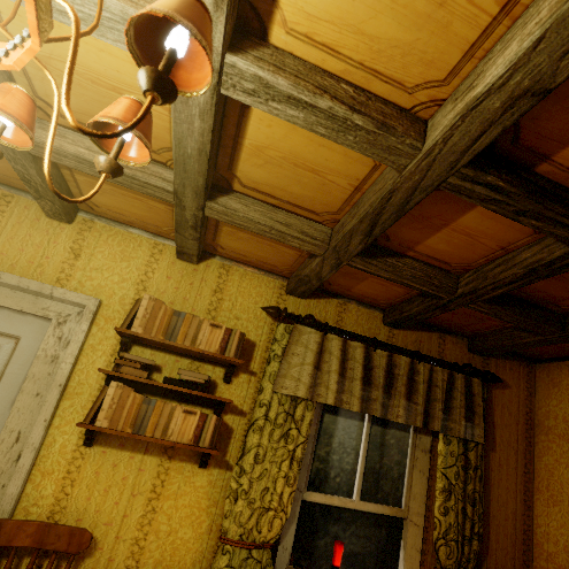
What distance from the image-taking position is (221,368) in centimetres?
254

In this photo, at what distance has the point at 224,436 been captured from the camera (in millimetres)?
2415

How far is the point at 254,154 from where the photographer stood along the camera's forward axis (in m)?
1.66

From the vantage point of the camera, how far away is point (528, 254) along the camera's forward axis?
1.73m

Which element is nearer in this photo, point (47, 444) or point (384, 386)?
point (47, 444)

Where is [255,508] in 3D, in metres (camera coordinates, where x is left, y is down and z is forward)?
(0.17, 1.39, 2.20)

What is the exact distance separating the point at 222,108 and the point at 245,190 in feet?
1.74

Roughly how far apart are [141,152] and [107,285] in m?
1.71

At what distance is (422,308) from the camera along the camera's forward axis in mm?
2481

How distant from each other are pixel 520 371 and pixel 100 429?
3367mm

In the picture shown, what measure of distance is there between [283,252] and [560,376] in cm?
264

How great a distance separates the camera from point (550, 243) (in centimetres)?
163

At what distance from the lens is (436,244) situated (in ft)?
6.37

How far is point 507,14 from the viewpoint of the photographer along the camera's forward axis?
935 millimetres

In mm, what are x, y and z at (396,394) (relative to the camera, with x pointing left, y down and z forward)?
(-817, 809, 2595)

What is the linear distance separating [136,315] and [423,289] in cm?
180

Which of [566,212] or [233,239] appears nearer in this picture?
[566,212]

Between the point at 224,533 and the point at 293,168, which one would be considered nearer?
the point at 293,168

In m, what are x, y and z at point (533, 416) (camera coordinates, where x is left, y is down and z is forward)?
(-2.23, 1.18, 3.10)

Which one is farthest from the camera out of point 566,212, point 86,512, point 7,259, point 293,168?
point 7,259

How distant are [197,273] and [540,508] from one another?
3312 mm

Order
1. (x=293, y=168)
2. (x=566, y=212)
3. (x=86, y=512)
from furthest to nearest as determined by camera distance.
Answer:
(x=86, y=512)
(x=293, y=168)
(x=566, y=212)

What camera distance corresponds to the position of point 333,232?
6.60ft
